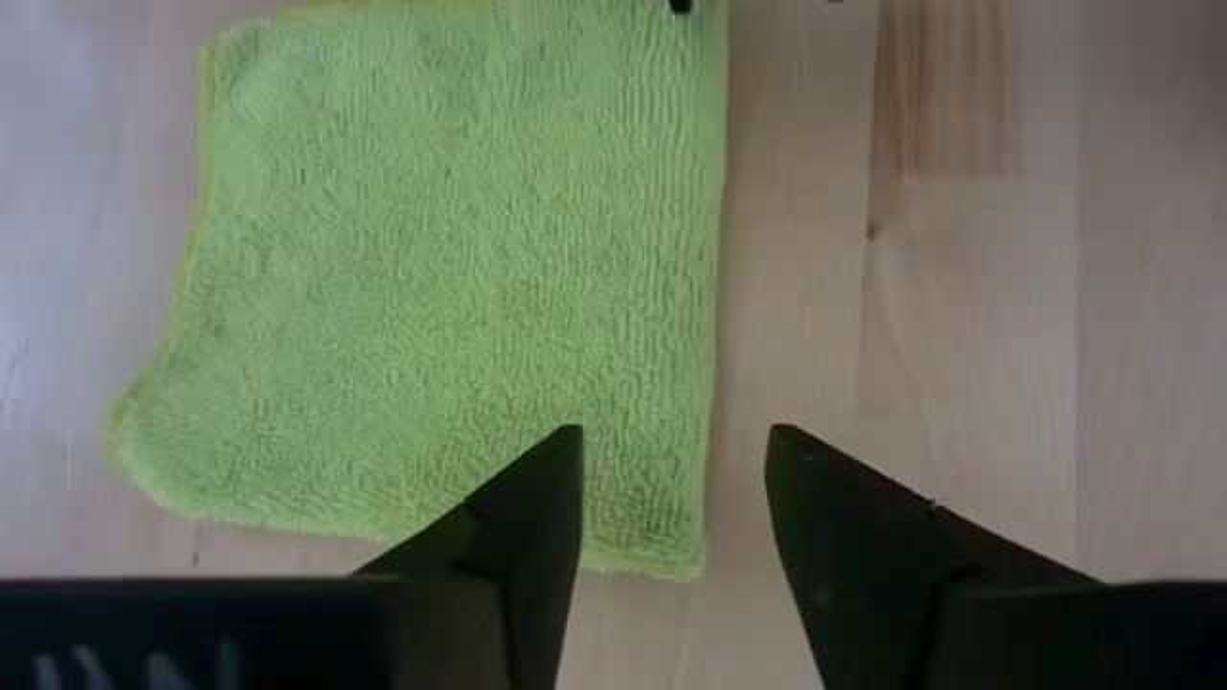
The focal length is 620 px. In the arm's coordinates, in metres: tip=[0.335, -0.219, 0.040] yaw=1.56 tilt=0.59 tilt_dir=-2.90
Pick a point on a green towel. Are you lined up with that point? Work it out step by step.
Green towel: pixel (445, 290)
Spot straight below the gripper: (690, 468)
Error right in the picture ≈ -0.068 m
Error up in the picture ≈ 0.049 m
Picture right, in the arm's axes = (cos(yaw), sin(yaw)) = (cos(1.56), sin(1.56)) = (0.011, 1.000)
Picture up, in the arm's axes = (-sin(yaw), cos(yaw)) = (-1.000, 0.011)
Move = error right * picture right + error up * picture up = -0.068 * (0.011, 1.000) + 0.049 * (-1.000, 0.011) = (-0.050, -0.067) m
New position = tip + move = (0.335, -0.219) + (-0.050, -0.067) = (0.285, -0.286) m
Length of the move = sqrt((-0.050)^2 + (-0.067)^2) = 0.084 m
Lined up (within 0.02 m)? 0.084 >= 0.02, so no
